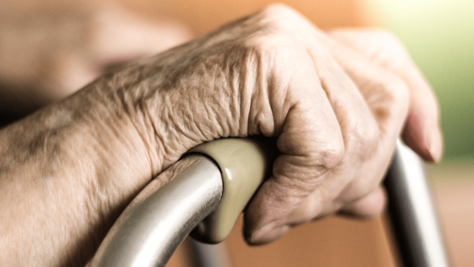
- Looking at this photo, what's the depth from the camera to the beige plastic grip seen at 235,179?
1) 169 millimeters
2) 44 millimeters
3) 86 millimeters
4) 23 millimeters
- 1
